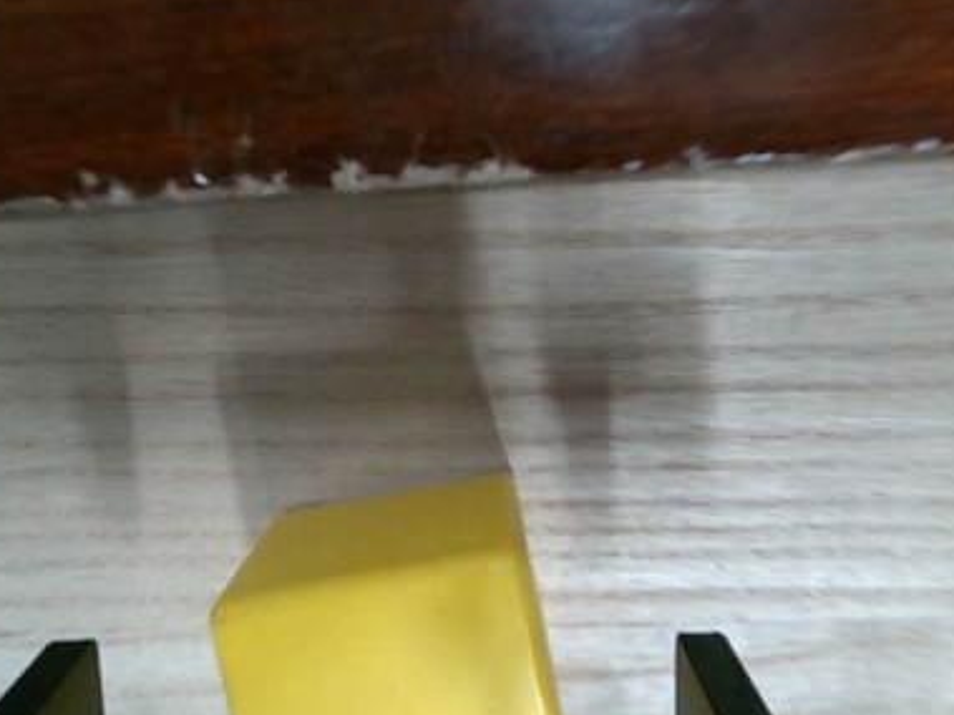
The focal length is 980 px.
**Question:** Looking through the gripper camera, what's the vertical distance between the gripper's aim line and the bright yellow block @ (378, 623)? Give it in mm. Roughly is fine. Answer in JSON. Count down as positive.
**Answer:** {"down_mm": -14}

